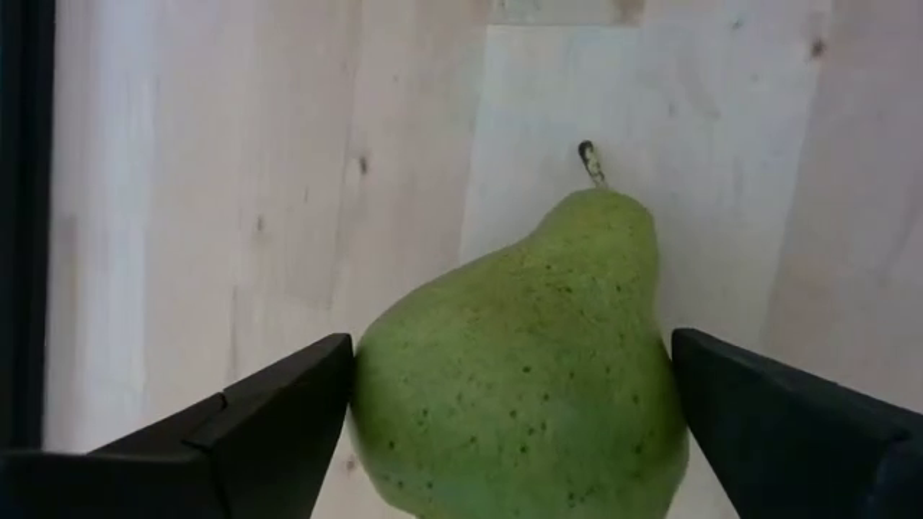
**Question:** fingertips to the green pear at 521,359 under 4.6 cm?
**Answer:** Yep

